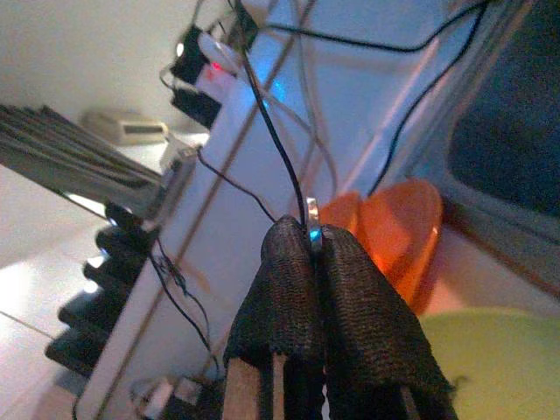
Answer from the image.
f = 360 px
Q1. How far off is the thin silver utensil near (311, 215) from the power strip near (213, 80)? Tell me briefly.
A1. ~46.9 centimetres

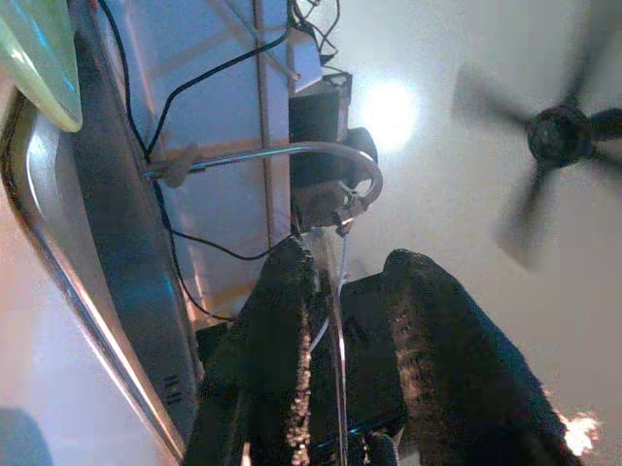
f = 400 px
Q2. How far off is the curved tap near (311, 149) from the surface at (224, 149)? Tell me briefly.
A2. ~13.9 centimetres

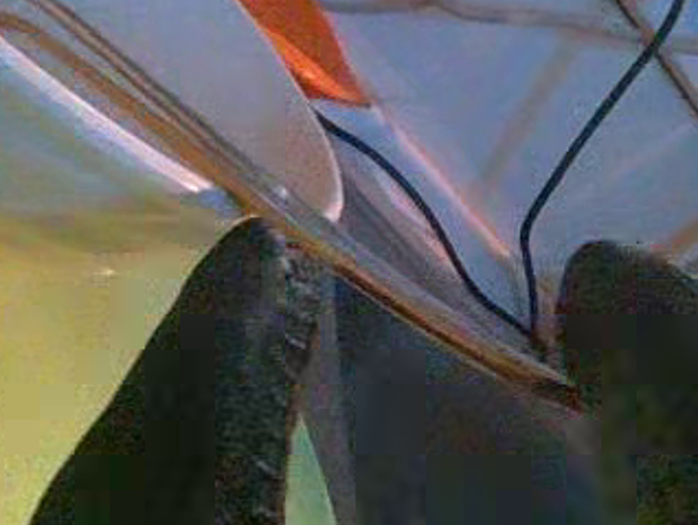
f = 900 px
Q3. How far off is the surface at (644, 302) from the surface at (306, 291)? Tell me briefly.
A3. ~3.4 centimetres

